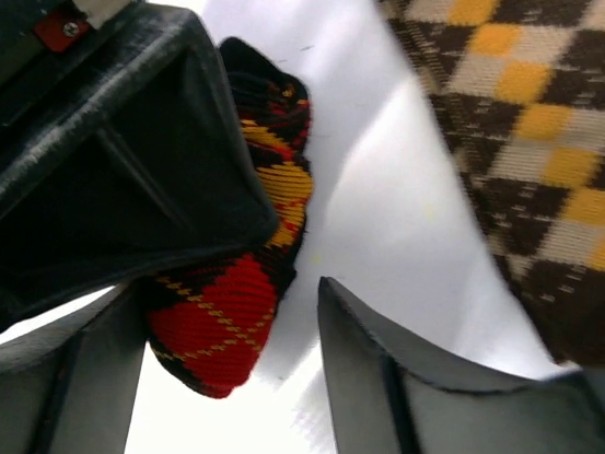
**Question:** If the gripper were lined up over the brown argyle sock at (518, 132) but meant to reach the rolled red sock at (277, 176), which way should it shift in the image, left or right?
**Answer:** Left

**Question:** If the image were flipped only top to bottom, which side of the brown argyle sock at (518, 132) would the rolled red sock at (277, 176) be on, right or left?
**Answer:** Left

